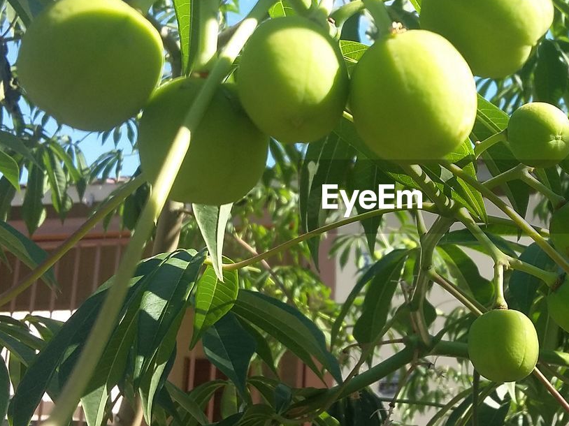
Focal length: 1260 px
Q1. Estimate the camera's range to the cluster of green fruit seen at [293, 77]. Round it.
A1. It's 16 in away.

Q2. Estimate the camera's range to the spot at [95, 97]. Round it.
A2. It's 17 in away.

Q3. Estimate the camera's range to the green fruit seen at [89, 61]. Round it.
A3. It's 17 in away.

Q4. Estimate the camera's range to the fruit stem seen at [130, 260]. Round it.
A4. It's 14 in away.

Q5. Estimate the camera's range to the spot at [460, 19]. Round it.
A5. It's 18 in away.

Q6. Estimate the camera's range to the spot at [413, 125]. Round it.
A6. It's 16 in away.

